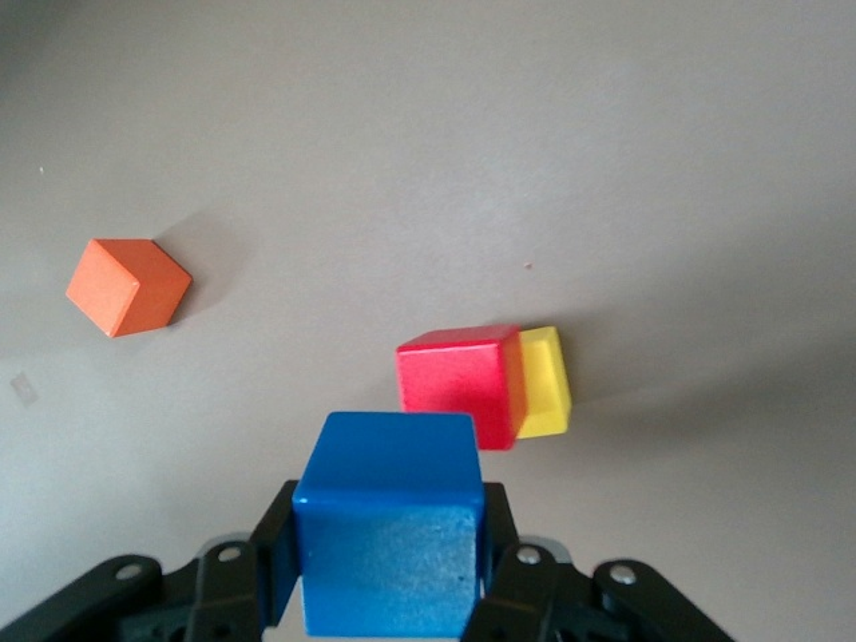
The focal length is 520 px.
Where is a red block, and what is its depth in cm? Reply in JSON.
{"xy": [462, 368], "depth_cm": 22.3}
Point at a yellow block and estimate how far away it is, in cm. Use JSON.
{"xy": [549, 393], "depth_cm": 26.3}
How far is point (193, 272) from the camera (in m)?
0.383
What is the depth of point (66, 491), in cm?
46.3
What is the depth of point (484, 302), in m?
0.318
